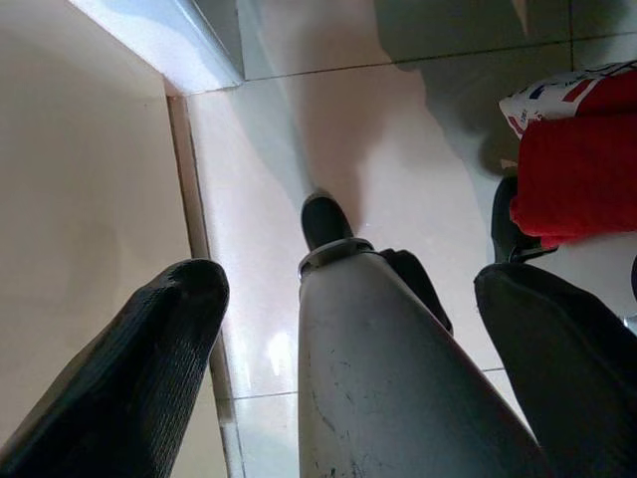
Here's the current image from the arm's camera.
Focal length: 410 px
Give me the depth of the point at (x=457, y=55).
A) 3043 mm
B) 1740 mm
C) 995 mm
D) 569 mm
D
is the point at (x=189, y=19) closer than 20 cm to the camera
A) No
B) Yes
A
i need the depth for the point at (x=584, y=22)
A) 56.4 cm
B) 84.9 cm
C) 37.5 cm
A
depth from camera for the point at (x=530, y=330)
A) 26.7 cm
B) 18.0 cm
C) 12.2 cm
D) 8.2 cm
D
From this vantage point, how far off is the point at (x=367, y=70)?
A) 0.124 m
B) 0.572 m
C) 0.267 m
B
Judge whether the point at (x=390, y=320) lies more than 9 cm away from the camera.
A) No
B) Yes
B
